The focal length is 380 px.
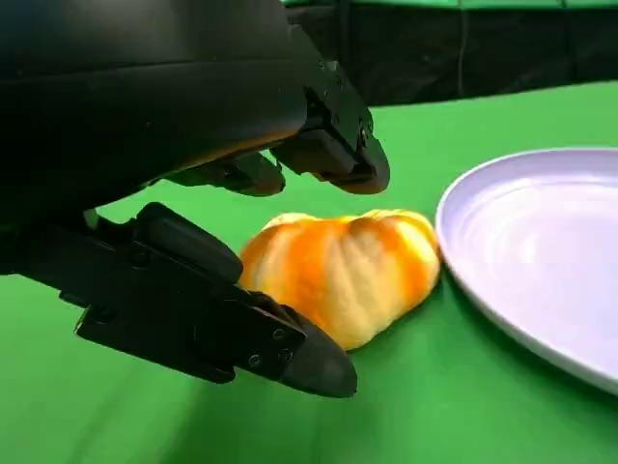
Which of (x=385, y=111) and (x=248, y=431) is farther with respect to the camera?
(x=385, y=111)

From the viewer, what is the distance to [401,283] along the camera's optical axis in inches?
6.87

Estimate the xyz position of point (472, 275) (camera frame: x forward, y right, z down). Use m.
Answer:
(0.200, 0.083, 0.022)

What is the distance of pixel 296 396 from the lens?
16.1 cm

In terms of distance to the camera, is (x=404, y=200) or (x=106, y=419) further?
(x=404, y=200)

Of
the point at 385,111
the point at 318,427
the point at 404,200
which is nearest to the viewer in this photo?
the point at 318,427

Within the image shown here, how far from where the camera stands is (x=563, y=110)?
38.8cm

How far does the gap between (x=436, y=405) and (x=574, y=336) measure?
0.232 ft

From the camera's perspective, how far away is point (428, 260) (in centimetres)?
18.7

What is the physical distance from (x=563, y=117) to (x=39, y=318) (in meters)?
0.467

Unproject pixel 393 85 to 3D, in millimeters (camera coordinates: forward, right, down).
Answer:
(816, 170, -319)

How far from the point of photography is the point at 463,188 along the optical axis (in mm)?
246

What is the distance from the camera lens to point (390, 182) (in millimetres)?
307

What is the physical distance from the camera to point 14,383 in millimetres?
184

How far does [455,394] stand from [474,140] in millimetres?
268

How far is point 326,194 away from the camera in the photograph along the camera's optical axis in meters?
0.301

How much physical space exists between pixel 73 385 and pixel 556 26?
0.922m

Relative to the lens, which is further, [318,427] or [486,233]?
[486,233]

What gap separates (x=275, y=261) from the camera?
167 mm

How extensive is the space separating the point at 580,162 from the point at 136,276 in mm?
290

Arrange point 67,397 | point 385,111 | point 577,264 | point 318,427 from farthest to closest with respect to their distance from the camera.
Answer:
1. point 385,111
2. point 577,264
3. point 67,397
4. point 318,427

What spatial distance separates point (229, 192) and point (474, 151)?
0.217 meters

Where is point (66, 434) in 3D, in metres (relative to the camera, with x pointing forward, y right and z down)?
(0.159, -0.105, 0.085)
